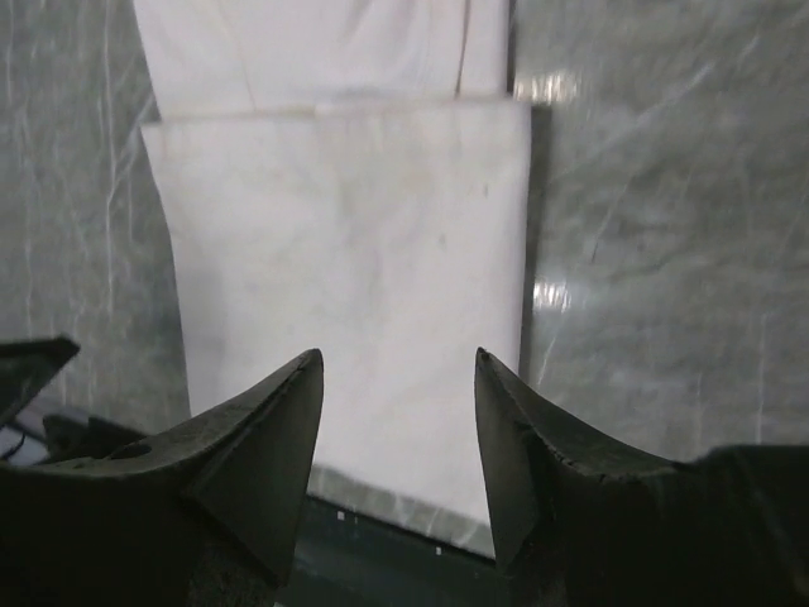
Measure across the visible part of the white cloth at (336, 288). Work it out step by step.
Real size ≈ 21.3 cm
Endpoints: (336, 110), (336, 468)
Size in pixels = 468 − 110 = 358 px
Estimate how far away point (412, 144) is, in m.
0.24
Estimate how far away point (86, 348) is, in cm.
48.1
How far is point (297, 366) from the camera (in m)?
0.13
